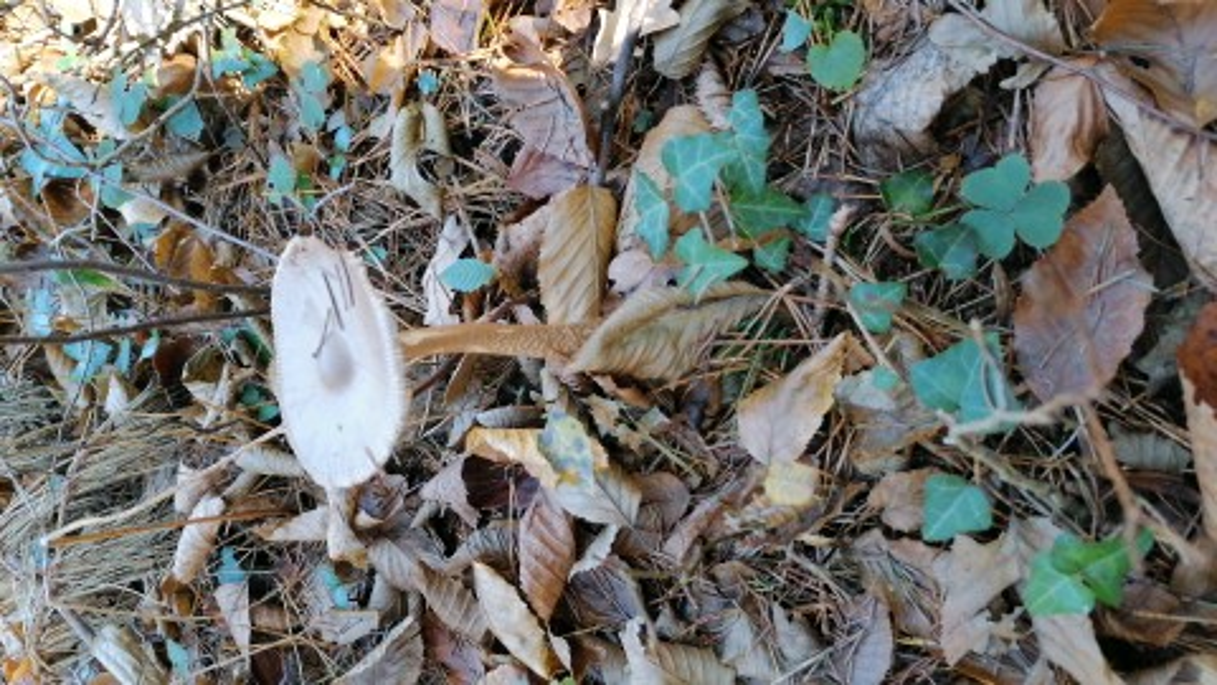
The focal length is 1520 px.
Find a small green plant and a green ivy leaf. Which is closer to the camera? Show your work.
Small green plant: pixel (739, 196), depth ≈ 64.2 cm
Green ivy leaf: pixel (964, 381), depth ≈ 58.2 cm
Depths: 58.2 < 64.2
Closer to the camera: green ivy leaf
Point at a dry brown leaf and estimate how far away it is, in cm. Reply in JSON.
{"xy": [1083, 303], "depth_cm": 58.5}
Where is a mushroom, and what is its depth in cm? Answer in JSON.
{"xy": [335, 364], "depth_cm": 64.4}
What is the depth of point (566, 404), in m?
0.68
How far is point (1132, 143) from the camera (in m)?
0.59
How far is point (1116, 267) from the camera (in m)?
0.58
